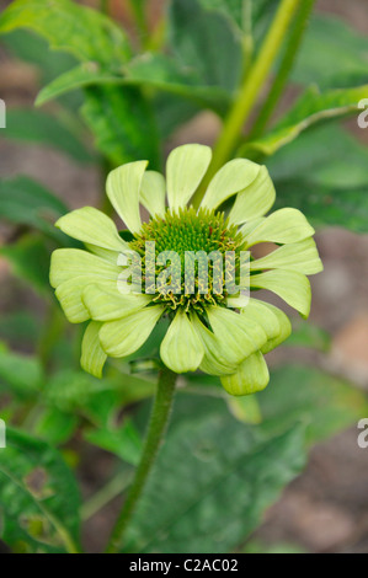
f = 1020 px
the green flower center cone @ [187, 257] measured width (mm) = 31
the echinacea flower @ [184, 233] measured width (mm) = 76
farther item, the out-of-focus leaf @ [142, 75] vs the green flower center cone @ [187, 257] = out-of-focus leaf
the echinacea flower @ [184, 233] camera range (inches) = 11.8
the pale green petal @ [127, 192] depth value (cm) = 30.2
